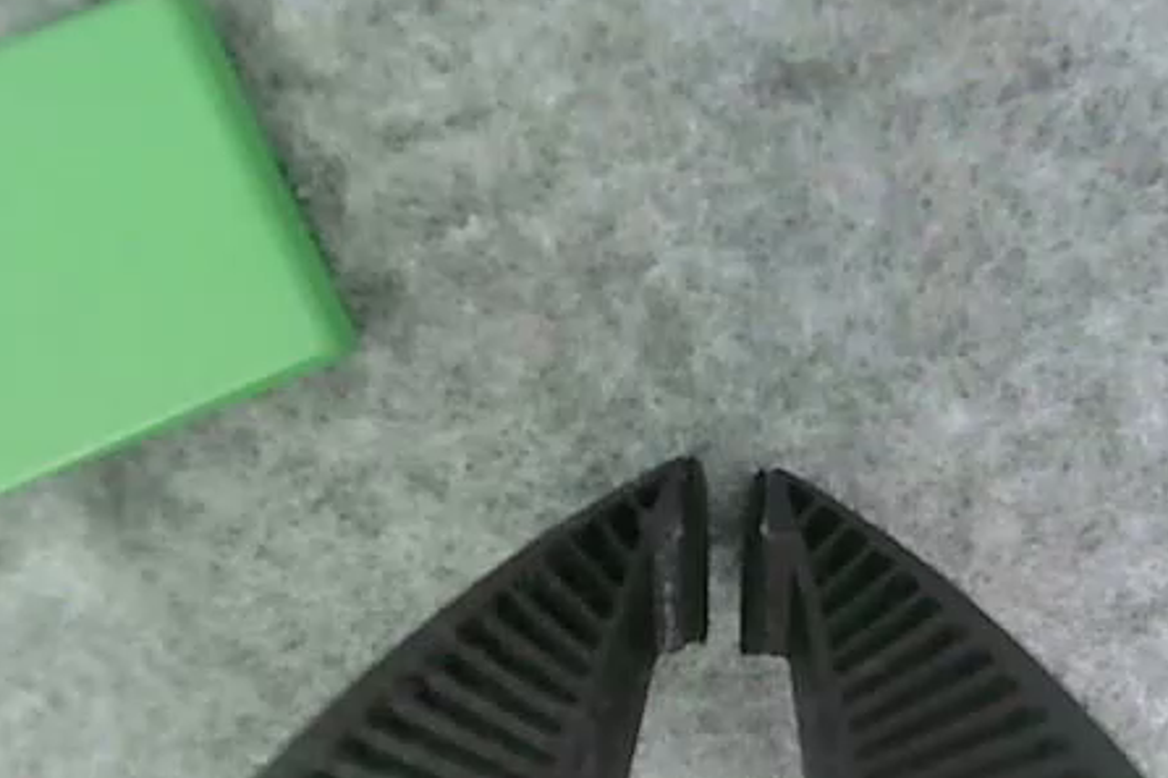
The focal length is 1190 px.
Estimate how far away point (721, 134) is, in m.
0.117
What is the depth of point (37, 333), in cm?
10.2
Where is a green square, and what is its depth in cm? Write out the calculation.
Location: (106, 234)
Endpoints: (1, 43), (156, 429)
Apparent span = √((156 − 1)² + (429 − 43)²) = 416 px
Real span ≈ 3.5 cm
Distance from the camera = focal length × real span ÷ apparent span = 1190 × 3.5 ÷ 416 = 10.0 cm
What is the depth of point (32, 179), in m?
0.101
